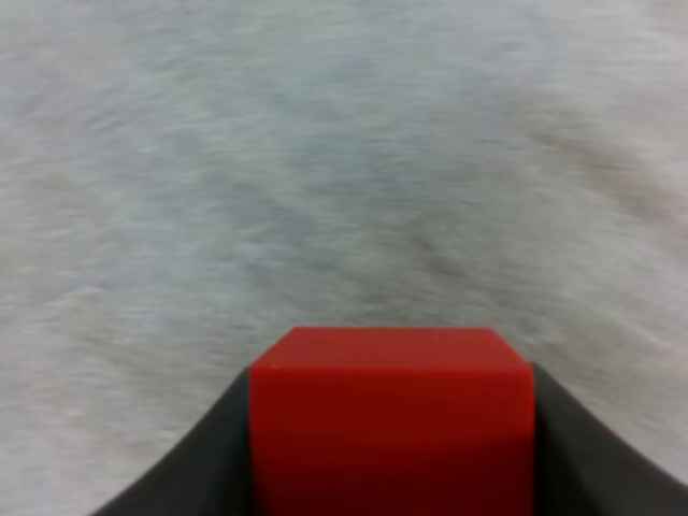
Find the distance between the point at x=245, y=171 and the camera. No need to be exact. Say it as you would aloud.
ten inches
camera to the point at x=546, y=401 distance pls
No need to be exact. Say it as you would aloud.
four inches
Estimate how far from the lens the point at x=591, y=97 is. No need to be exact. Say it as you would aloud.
ten inches
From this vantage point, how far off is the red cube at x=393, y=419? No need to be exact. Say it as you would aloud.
four inches
